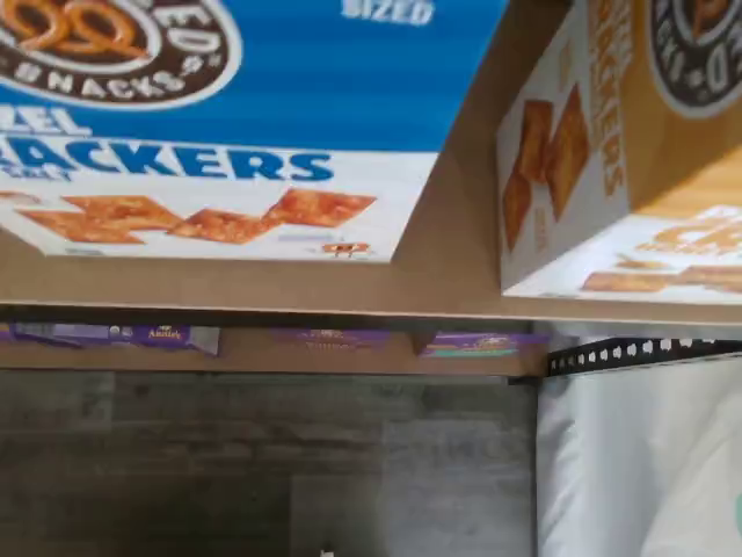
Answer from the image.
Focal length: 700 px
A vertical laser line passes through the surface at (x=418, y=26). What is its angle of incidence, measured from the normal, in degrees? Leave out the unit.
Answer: 89
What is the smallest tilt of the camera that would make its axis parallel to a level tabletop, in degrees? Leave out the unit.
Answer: 80
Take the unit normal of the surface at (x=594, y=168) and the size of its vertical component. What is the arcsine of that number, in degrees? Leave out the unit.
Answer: 1
